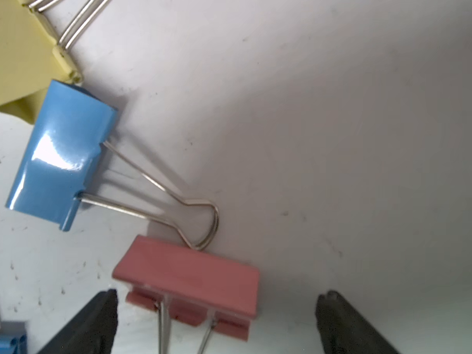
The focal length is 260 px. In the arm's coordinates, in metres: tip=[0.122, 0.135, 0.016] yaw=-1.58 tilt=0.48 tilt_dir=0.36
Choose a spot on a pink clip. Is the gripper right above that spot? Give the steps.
Pink clip: at (188, 278)
Going straight down, the gripper lands at: (216, 304)
Offset right in the picture ≈ -0.010 m
Offset up in the picture ≈ 0.010 m
Picture right, in the arm's axes = (cos(yaw), sin(yaw)) = (cos(-1.58), sin(-1.58)) = (-0.009, -1.000)
Picture up, in the arm's axes = (-sin(yaw), cos(yaw)) = (1.000, -0.009)
Move = offset right × picture right + offset up × picture up = -0.010 × (-0.009, -1.000) + 0.010 × (1.000, -0.009) = (0.010, 0.010) m
Target = tip + move = (0.122, 0.135) + (0.010, 0.010) = (0.132, 0.145) m
Length of the move = √(0.010² + 0.010²) = 0.014 m
Lined up (within 0.02 m)? 0.014 < 0.02, so yes
